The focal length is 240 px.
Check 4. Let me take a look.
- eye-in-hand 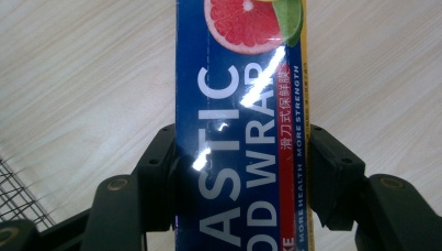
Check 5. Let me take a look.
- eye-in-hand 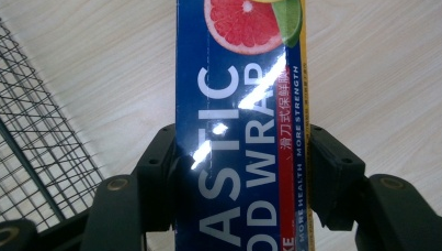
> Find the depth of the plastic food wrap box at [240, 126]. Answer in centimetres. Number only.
7.3
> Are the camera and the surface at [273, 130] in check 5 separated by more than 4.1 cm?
Yes.
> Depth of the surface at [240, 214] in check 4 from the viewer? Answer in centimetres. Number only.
6.9
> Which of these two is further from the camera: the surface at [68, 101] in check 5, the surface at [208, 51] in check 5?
surface at [68, 101] in check 5
